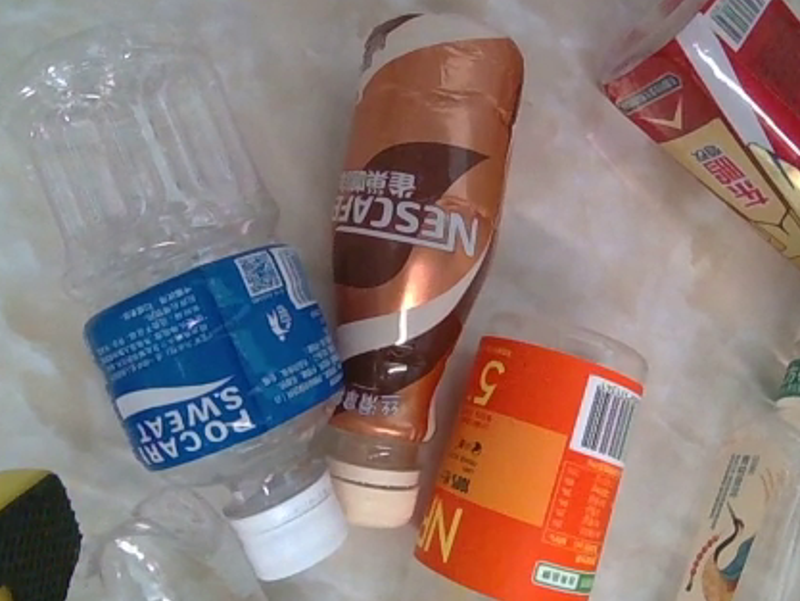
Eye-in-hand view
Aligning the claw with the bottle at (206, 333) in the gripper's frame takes 62 mm left and 37 mm down.
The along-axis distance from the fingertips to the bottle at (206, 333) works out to 97 mm.
